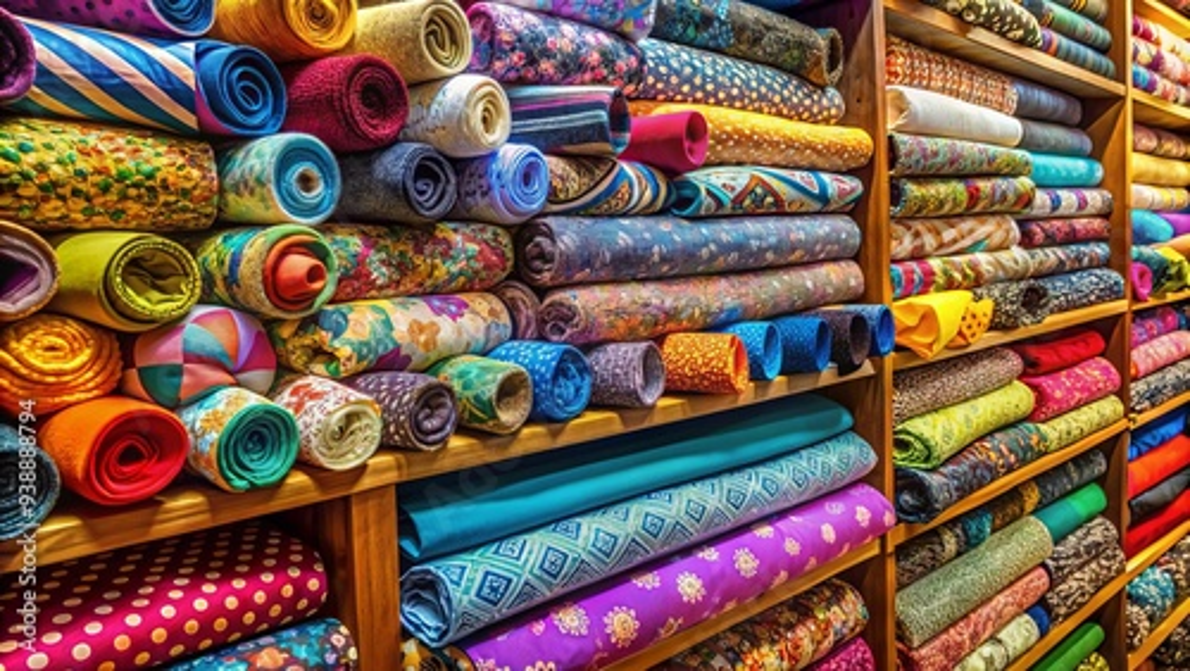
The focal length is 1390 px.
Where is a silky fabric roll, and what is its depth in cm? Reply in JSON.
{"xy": [627, 519], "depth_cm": 296.2}
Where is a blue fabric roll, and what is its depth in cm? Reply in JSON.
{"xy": [605, 472], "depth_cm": 299.8}
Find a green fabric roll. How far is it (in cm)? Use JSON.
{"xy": [972, 579], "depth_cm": 423.4}
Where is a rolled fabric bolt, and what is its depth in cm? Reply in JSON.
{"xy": [410, 408], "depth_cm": 250.6}
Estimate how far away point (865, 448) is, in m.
3.739
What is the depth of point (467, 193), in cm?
272.7
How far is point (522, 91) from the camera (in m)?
2.849
